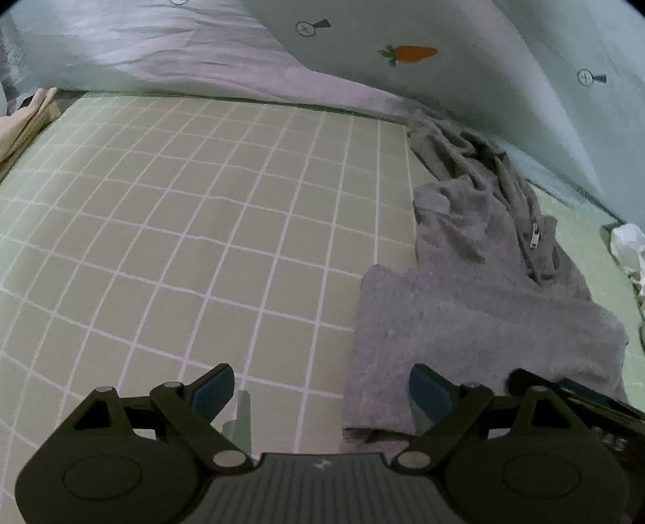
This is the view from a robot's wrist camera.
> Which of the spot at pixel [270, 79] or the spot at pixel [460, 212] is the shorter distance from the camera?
the spot at pixel [460, 212]
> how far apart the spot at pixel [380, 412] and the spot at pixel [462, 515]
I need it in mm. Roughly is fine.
140 mm
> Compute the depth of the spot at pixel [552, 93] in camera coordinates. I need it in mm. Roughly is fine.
304 mm
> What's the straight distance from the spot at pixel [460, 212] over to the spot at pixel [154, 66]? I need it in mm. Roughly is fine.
422 mm
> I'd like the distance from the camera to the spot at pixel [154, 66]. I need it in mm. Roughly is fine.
315 mm
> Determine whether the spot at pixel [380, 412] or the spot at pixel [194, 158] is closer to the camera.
the spot at pixel [380, 412]
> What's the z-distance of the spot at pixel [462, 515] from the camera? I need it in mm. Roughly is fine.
36 mm
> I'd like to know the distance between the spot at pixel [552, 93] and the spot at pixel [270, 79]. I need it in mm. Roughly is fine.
397 mm
